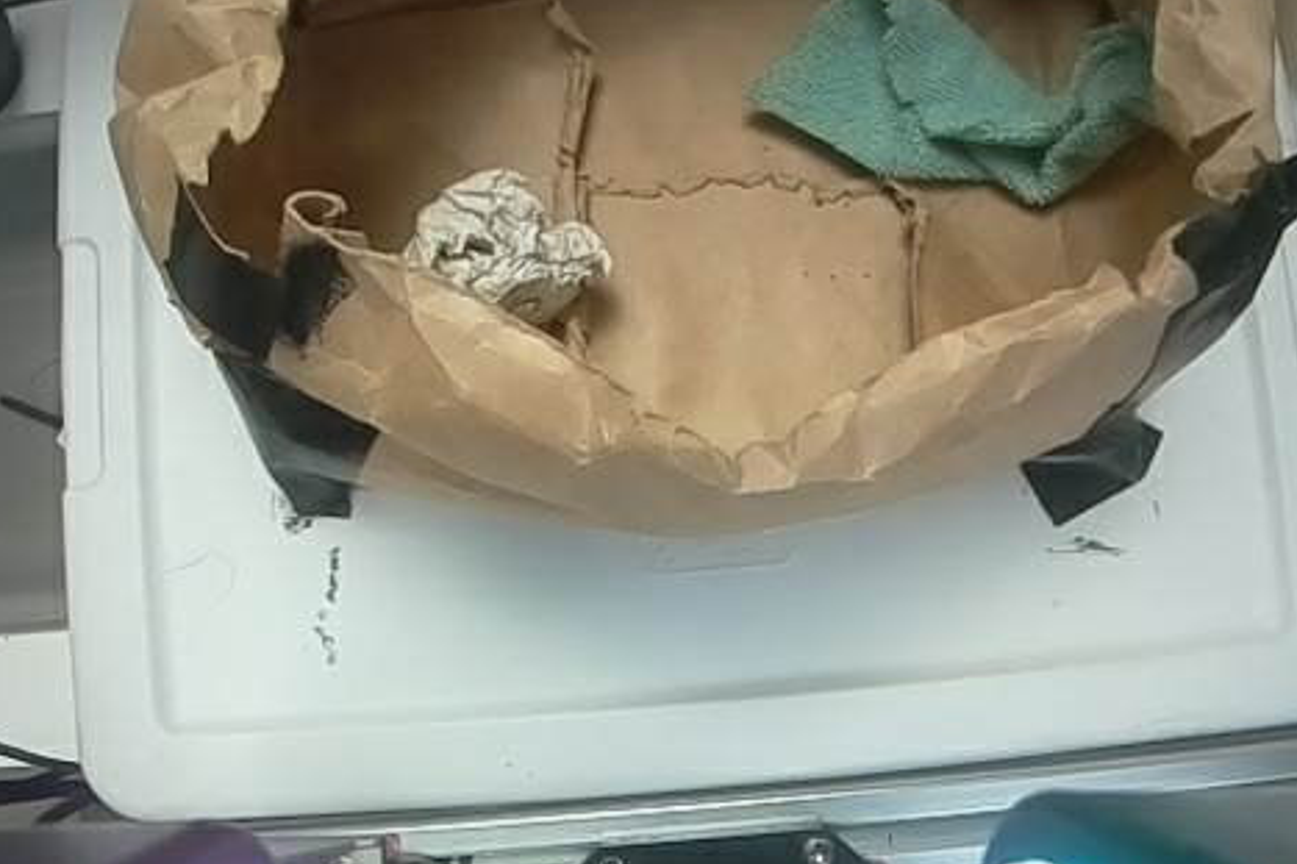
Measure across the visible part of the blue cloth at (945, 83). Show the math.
Physical size ≈ 10.2 cm
Endpoints: (795, 47), (1138, 130)
Apparent size = √((1138 - 795)² + (130 - 47)²) = 353 px
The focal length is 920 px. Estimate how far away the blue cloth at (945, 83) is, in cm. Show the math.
Depth = focal length × physical size / apparent size = 920 × 10.2 / 353 = 26.6 cm
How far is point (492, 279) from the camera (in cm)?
23.7
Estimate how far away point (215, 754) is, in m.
0.28
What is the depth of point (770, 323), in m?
0.29
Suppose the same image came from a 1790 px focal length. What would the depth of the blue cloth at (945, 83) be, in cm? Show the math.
Depth = focal length × physical size / apparent size = 1790 × 10.2 / 353 = 51.7 cm
